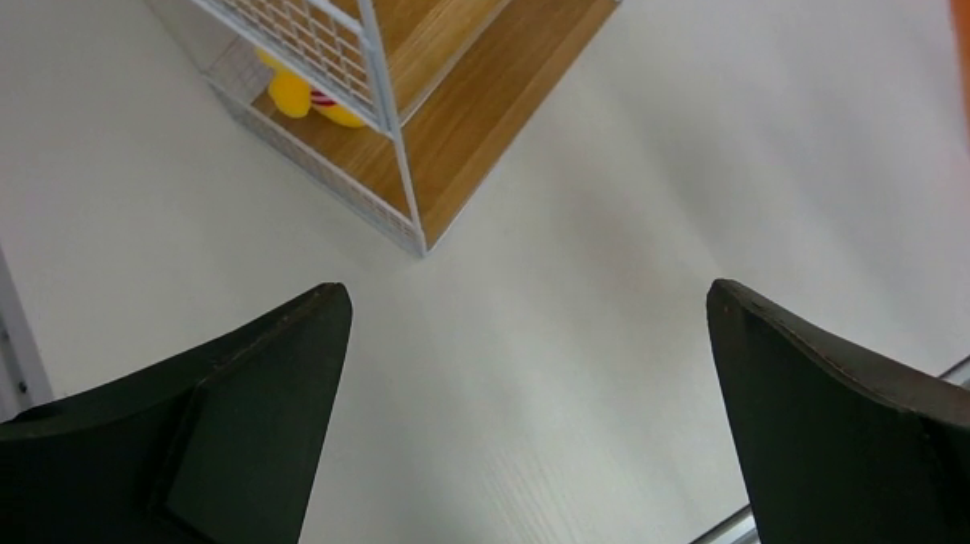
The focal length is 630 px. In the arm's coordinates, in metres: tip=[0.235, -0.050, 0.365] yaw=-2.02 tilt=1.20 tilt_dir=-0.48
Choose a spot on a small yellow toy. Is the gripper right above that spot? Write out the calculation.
Small yellow toy: at (291, 92)
Where the gripper would land: (493, 390)
Offset right in the image ~ -0.145 m
Offset up in the image ~ 0.193 m
Image right, in the arm's axes = (cos(yaw), sin(yaw)) = (cos(-2.02), sin(-2.02)) = (-0.434, -0.901)
Image up, in the arm's axes = (-sin(yaw), cos(yaw)) = (0.901, -0.434)
Move = offset right * image right + offset up * image up = -0.145 * (-0.434, -0.901) + 0.193 * (0.901, -0.434) = (0.237, 0.047) m
Target = tip + move = (0.235, -0.050) + (0.237, 0.047) = (0.472, -0.003) m
Distance to move = sqrt(0.237**2 + 0.047**2) = 0.242 m
Lined up (within 0.02 m)? 0.242 >= 0.02, so no
